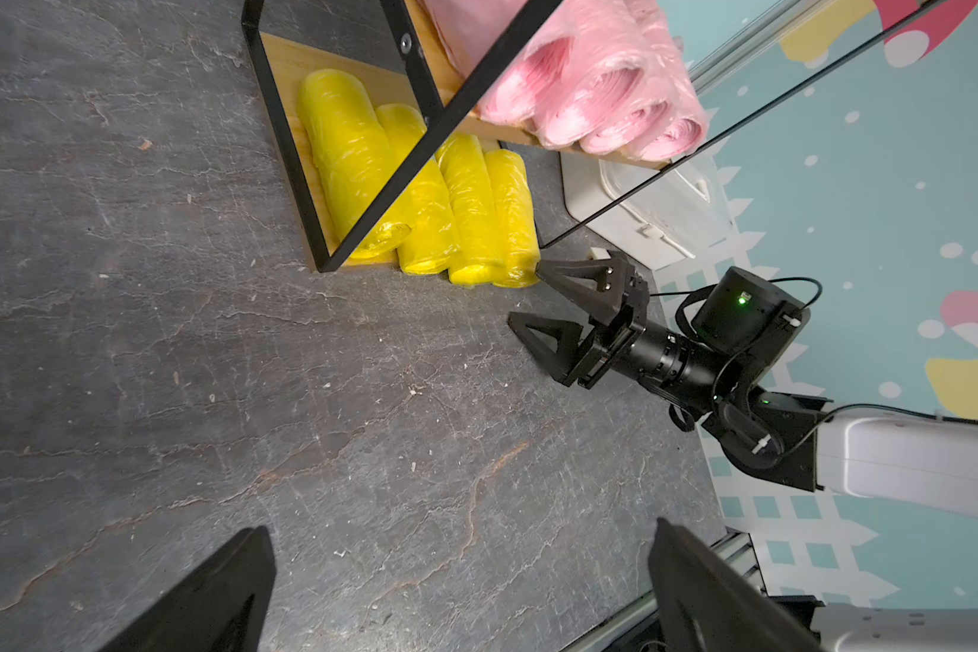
The z-distance from the camera to the outermost yellow roll at column 353, row 157 is 285 millimetres.
The Euclidean distance from the gripper fingertips to the pink roll at column 472, row 11 is 180 millimetres.
The lateral correction needed for the outermost yellow roll at column 353, row 157 is to the left.
